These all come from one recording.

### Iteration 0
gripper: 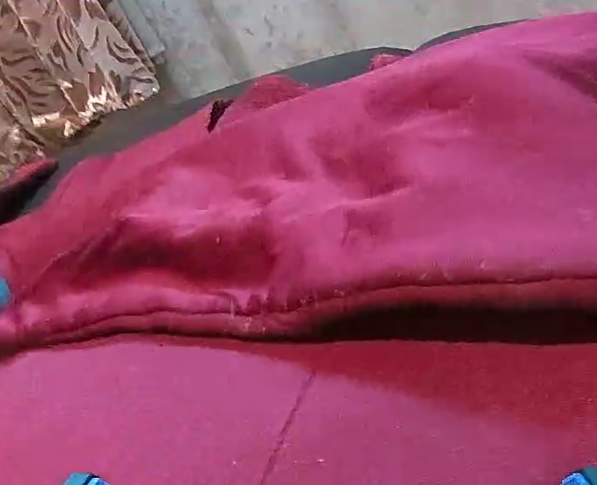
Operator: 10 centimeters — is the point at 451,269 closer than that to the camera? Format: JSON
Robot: {"answer": false}

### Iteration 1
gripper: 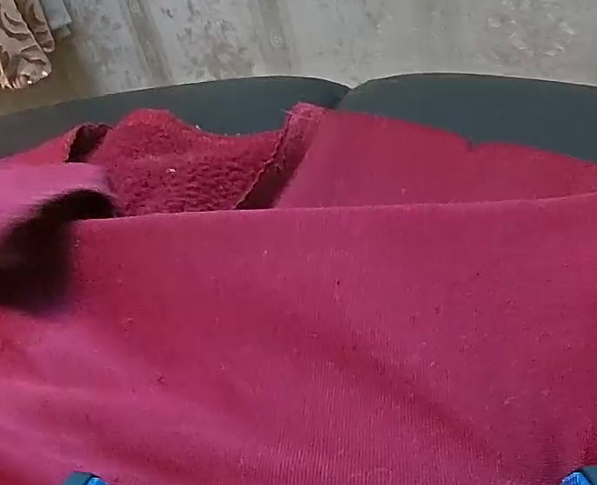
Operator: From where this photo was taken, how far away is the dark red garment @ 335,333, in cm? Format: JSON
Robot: {"answer_cm": 13.1}
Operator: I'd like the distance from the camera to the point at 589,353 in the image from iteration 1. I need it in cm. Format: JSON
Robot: {"answer_cm": 11.5}
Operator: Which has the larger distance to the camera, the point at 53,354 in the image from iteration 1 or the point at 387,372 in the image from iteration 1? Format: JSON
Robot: {"answer": "point at 53,354 in the image from iteration 1"}

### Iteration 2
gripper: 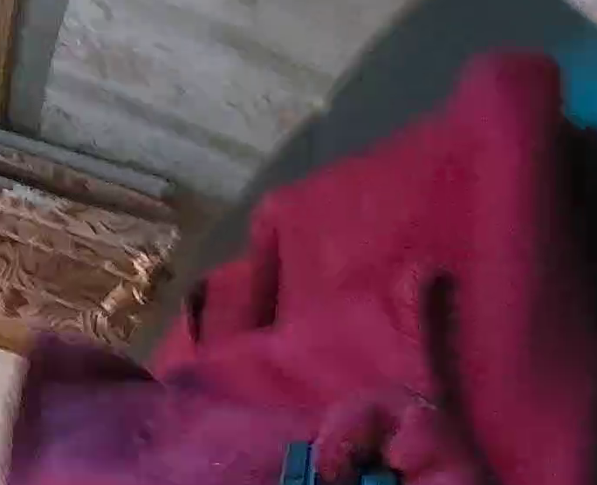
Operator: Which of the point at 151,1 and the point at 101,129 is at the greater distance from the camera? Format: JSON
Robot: {"answer": "point at 101,129"}
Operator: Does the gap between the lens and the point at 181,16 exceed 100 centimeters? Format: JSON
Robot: {"answer": false}

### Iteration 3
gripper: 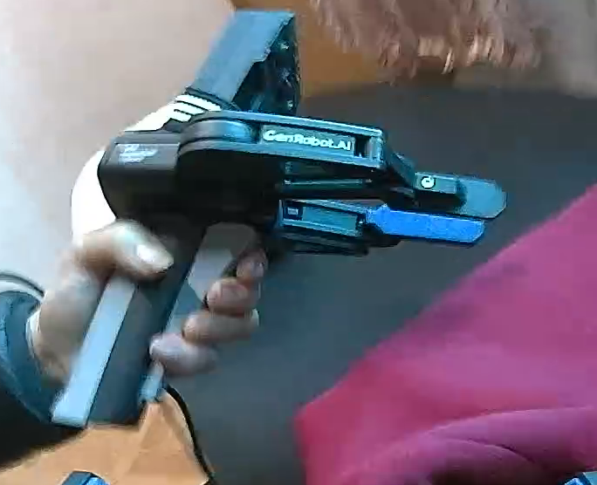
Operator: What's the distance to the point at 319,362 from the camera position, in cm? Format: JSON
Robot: {"answer_cm": 38.3}
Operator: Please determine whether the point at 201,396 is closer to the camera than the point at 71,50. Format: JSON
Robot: {"answer": true}
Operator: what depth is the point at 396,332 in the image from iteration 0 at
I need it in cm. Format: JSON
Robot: {"answer_cm": 16.7}
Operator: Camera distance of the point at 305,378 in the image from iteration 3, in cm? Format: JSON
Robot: {"answer_cm": 37.6}
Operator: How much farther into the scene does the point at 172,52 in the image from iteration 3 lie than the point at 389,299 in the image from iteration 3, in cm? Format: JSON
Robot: {"answer_cm": 136.8}
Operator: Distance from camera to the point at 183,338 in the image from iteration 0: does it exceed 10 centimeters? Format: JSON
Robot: {"answer": true}
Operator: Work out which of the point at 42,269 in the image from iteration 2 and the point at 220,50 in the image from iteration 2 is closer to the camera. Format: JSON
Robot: {"answer": "point at 220,50 in the image from iteration 2"}
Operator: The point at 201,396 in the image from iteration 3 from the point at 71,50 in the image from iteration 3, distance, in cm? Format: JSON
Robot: {"answer_cm": 157.9}
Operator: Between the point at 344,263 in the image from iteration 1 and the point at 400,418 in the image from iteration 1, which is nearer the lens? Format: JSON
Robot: {"answer": "point at 400,418 in the image from iteration 1"}
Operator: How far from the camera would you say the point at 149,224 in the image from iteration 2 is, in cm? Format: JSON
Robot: {"answer_cm": 67.5}
